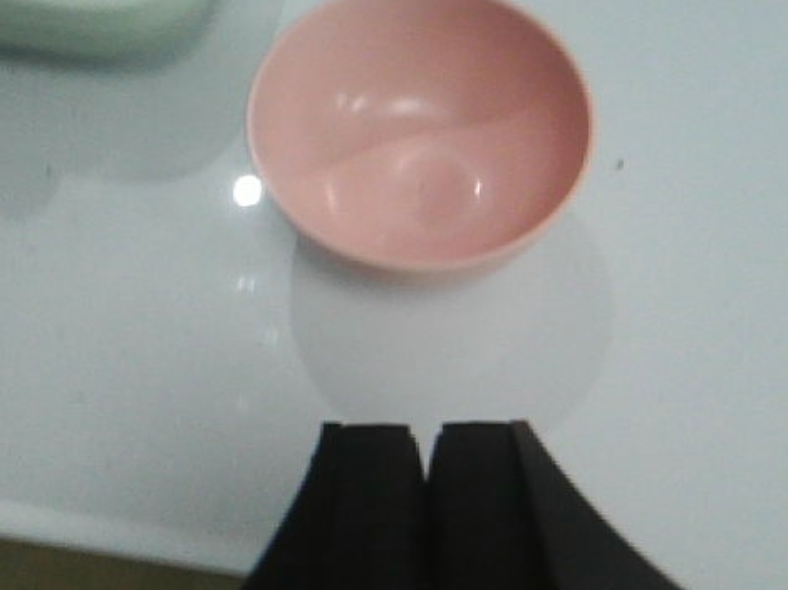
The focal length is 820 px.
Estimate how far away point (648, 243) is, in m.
0.364
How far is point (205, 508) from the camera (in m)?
0.304
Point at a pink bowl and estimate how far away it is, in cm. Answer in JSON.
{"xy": [421, 121], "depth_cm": 37.7}
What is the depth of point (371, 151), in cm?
36.5
